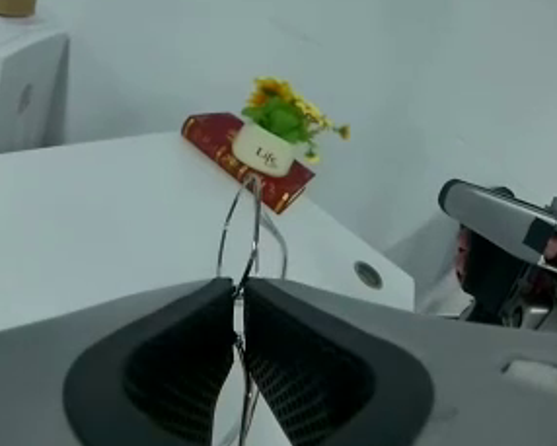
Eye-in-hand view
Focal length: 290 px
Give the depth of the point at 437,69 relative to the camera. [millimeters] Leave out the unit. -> 802
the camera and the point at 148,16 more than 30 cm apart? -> Yes
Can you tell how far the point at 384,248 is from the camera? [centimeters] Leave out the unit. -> 133.4
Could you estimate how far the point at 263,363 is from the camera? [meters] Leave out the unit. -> 0.111
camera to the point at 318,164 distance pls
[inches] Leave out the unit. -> 37.3
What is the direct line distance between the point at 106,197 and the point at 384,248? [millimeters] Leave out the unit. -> 1202
